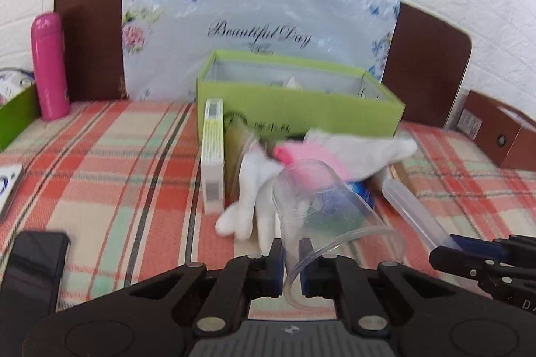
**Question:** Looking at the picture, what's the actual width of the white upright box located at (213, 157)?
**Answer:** 2.1 centimeters

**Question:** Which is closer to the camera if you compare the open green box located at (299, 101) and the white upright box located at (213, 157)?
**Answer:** the white upright box

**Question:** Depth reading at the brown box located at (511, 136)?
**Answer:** 43.5 centimeters

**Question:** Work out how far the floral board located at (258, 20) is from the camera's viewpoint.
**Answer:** 39.9 centimeters

